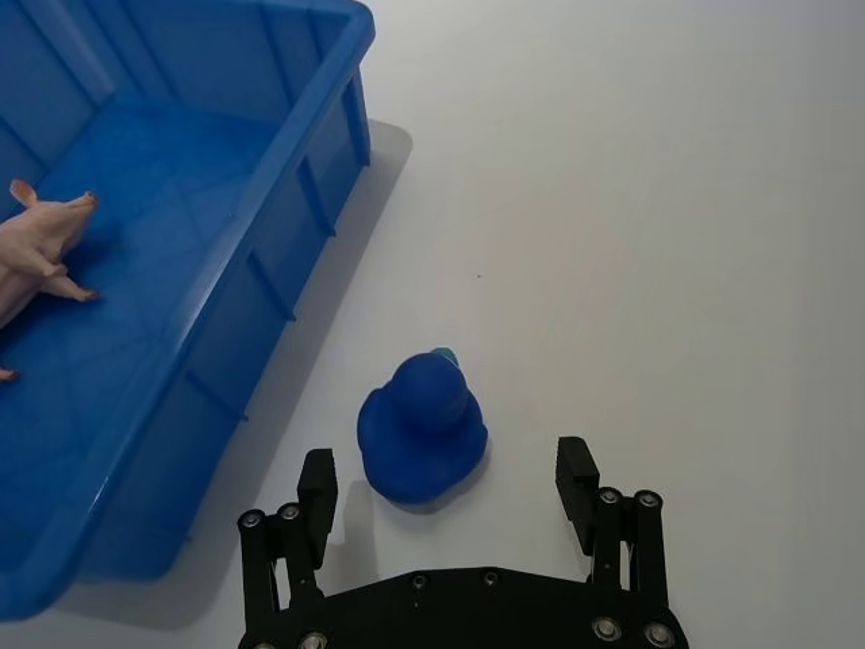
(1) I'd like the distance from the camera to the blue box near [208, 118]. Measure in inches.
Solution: Depth: 11.5 in.
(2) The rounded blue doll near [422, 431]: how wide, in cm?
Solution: It's about 4.5 cm across.
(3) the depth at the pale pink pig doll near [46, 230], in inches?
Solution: The pale pink pig doll near [46, 230] sits about 9.0 in away.
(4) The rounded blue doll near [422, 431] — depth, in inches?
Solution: It's roughly 7.0 in from the lens.
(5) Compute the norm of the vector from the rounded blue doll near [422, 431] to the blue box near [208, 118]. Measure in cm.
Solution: About 22.3 cm apart.
